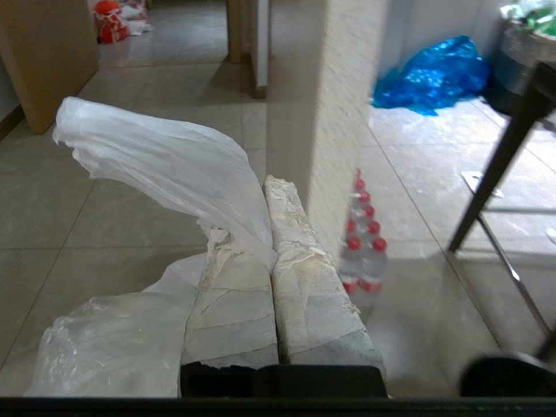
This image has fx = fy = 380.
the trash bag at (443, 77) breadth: 12.2 inches.
